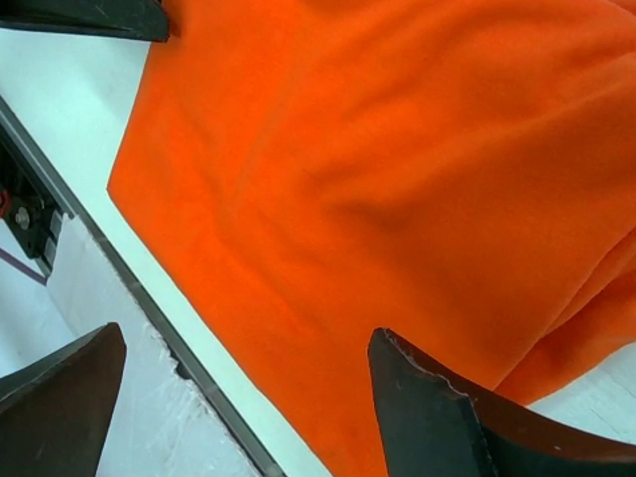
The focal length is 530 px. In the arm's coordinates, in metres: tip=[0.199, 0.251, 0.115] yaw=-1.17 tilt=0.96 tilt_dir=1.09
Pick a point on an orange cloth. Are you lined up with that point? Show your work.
Orange cloth: at (434, 146)
Going straight down, the gripper lands at: (385, 294)
Offset right in the image ≈ 0.018 m
Offset up in the image ≈ 0.056 m
Image right, in the arm's axes = (cos(yaw), sin(yaw)) = (cos(-1.17), sin(-1.17)) = (0.390, -0.921)
Image up, in the arm's axes = (-sin(yaw), cos(yaw)) = (0.921, 0.390)
Move = offset right * image right + offset up * image up = 0.018 * (0.390, -0.921) + 0.056 * (0.921, 0.390) = (0.059, 0.005) m
Goal = tip + move = (0.199, 0.251) + (0.059, 0.005) = (0.258, 0.256) m
Length of the move = sqrt(0.059^2 + 0.005^2) = 0.059 m
Lined up (within 0.02 m)? 0.059 >= 0.02, so no
